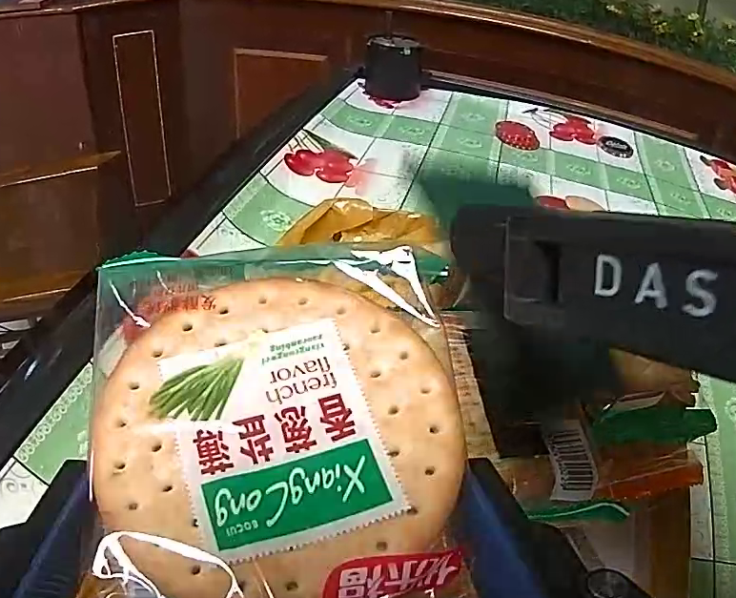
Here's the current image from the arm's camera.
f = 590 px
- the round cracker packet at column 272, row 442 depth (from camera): 0.11m
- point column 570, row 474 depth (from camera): 0.15m
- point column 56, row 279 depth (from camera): 0.73m
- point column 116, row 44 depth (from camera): 1.20m
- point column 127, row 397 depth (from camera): 0.11m
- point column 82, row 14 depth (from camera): 1.12m
